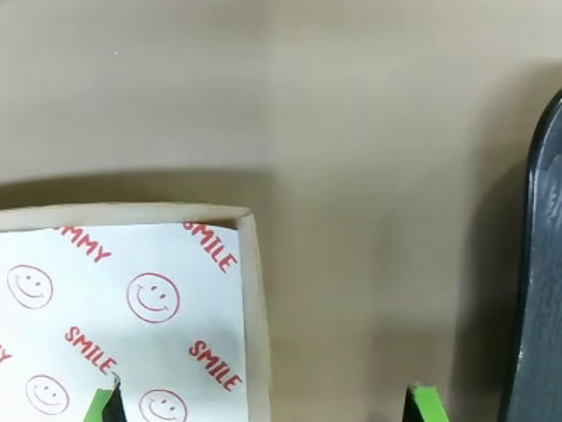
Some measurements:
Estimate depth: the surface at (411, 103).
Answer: approximately 15.0 cm
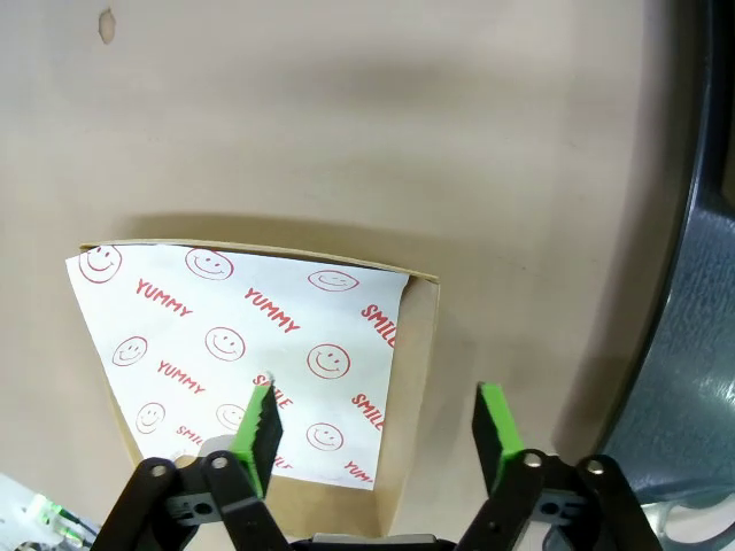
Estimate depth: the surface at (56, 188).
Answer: approximately 15.3 cm
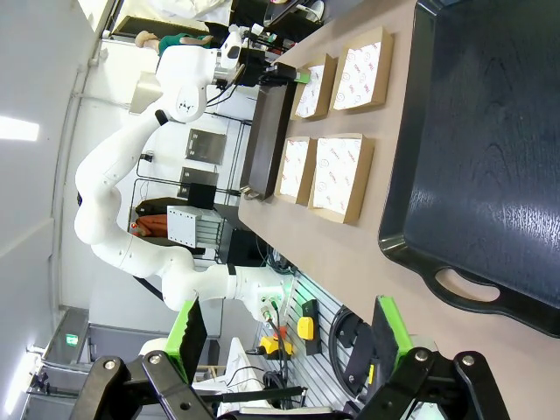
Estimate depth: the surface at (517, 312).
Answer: approximately 21.5 cm
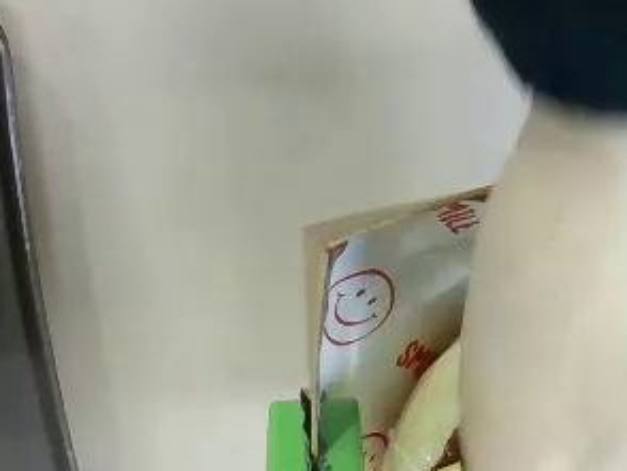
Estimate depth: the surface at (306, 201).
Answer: approximately 34.5 cm
